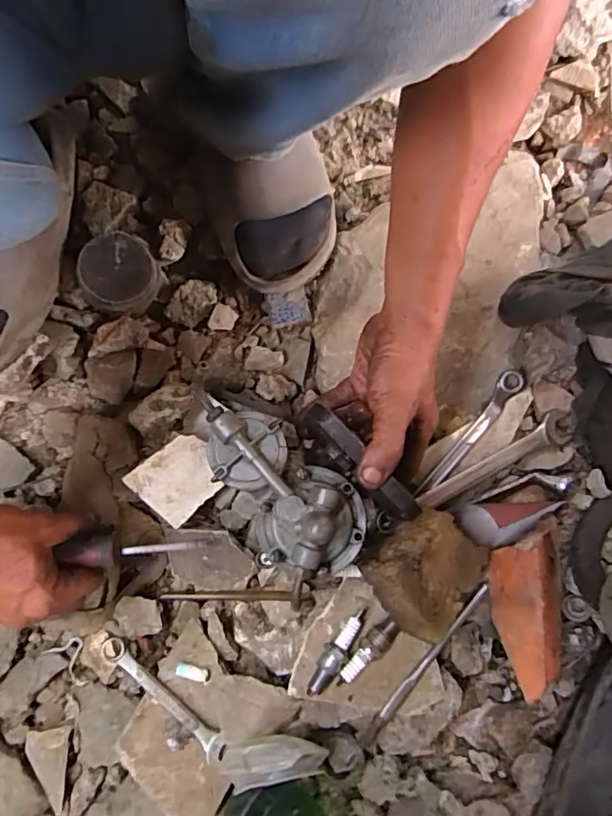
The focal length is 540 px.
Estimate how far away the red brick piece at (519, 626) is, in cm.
45.8
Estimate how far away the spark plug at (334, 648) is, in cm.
43.2
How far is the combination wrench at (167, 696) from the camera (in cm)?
45.0
